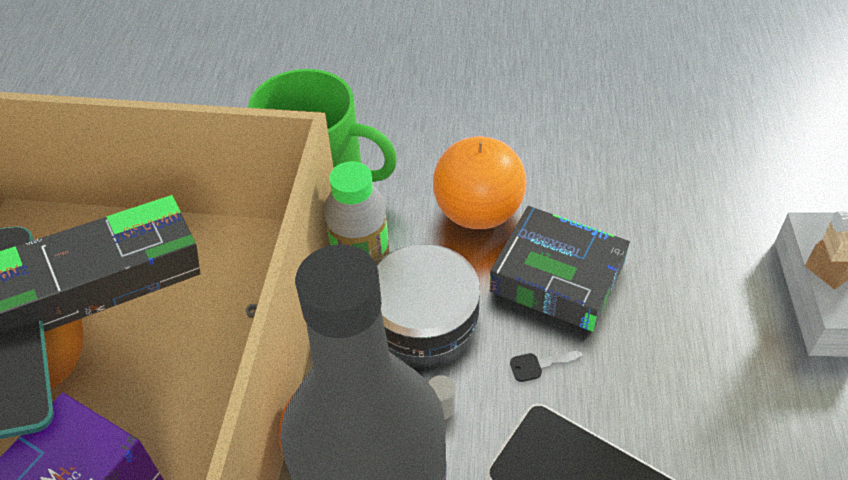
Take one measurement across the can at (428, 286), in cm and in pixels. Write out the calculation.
Real size ≈ 8.6 cm
Endpoints: (424, 244), (436, 355)
Apparent size = √((436 - 424)² + (355 - 244)²) = 112 px
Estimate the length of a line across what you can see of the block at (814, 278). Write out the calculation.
Real size ≈ 11.2 cm
Endpoints: (801, 212), (830, 355)
Apparent size = √((830 - 801)² + (355 - 212)²) = 146 px
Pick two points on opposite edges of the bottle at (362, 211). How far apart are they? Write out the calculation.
Real size ≈ 4.3 cm
Endpoints: (325, 216), (384, 209)
Apparent size = √((384 - 325)² + (216 - 209)²) = 59 px
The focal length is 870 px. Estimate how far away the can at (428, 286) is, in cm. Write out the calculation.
Distance = focal length · real size / apparent size = 870 · 8.6 / 112 = 66.8 cm
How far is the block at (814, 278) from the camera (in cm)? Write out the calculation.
Distance = focal length · real size / apparent size = 870 · 11.2 / 146 = 66.7 cm
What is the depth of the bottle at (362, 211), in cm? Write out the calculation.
Distance = focal length · real size / apparent size = 870 · 4.3 / 59 = 63.4 cm
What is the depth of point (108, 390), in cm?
62.5
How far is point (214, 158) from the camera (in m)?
0.676
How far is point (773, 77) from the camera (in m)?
0.825
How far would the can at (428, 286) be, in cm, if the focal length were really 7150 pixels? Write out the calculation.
Distance = focal length · real size / apparent size = 7150 · 8.6 / 112 = 549.0 cm
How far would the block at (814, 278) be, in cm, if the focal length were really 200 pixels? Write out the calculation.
Distance = focal length · real size / apparent size = 200 · 11.2 / 146 = 15.3 cm
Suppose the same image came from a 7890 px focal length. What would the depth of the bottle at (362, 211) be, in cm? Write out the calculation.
Distance = focal length · real size / apparent size = 7890 · 4.3 / 59 = 575.0 cm
